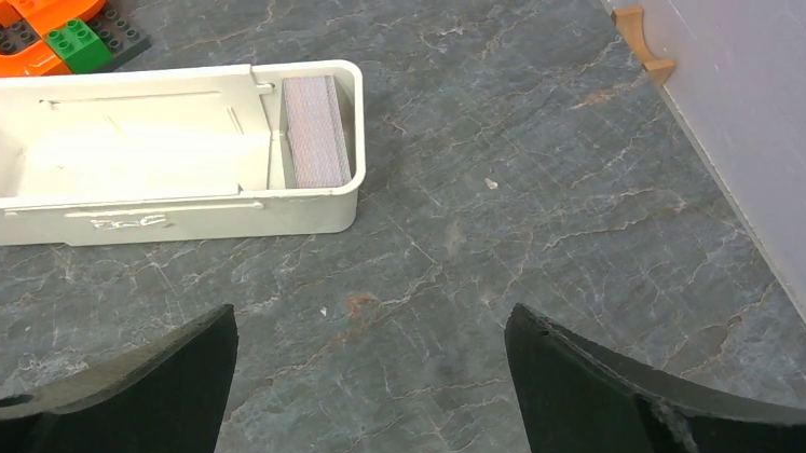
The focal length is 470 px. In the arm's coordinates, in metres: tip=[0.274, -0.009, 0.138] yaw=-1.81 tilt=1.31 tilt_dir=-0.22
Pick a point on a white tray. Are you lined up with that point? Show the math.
White tray: pixel (127, 156)
Going straight down, the gripper lands at: (382, 383)
Gap right in the picture ≈ -0.185 m
Gap up in the picture ≈ 0.160 m
Picture right, in the arm's axes = (cos(yaw), sin(yaw)) = (cos(-1.81), sin(-1.81)) = (-0.237, -0.972)
Picture up, in the arm's axes = (-sin(yaw), cos(yaw)) = (0.972, -0.237)
Move = gap right * picture right + gap up * picture up = -0.185 * (-0.237, -0.972) + 0.160 * (0.972, -0.237) = (0.199, 0.142) m
New position = tip + move = (0.274, -0.009) + (0.199, 0.142) = (0.473, 0.133) m
Length of the move = sqrt(0.199^2 + 0.142^2) = 0.244 m
Lined up (within 0.02 m)? 0.244 >= 0.02, so no
